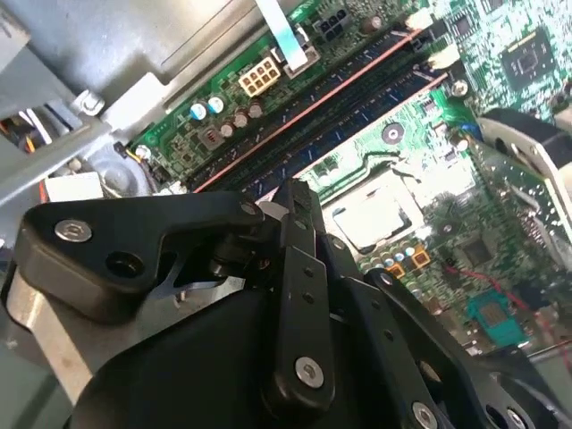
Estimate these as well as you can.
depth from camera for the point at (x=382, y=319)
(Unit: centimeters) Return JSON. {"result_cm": 9}
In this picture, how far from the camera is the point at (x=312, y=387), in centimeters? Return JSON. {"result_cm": 6}
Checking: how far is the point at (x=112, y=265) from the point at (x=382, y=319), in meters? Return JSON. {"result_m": 0.06}
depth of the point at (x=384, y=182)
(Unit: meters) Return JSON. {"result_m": 0.20}
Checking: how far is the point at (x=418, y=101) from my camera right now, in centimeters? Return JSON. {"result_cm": 19}
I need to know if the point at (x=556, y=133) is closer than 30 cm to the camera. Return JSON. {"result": true}
